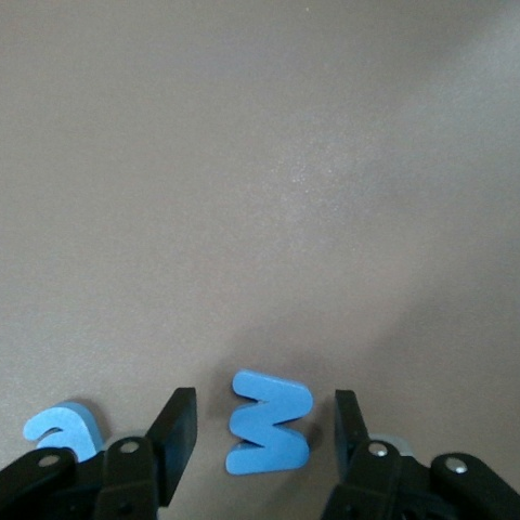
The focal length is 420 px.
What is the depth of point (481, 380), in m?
0.168
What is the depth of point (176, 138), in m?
0.174
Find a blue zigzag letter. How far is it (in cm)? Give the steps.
Position in the image: (269, 423)
Edges: (266, 472), (274, 377)
Span in the image = √((274 − 266)² + (472 − 377)²) = 95 px
True span ≈ 3.6 cm
Depth = focal length × true span ÷ span in the image = 420 × 3.6 ÷ 95 = 15.9 cm
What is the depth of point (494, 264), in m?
0.172
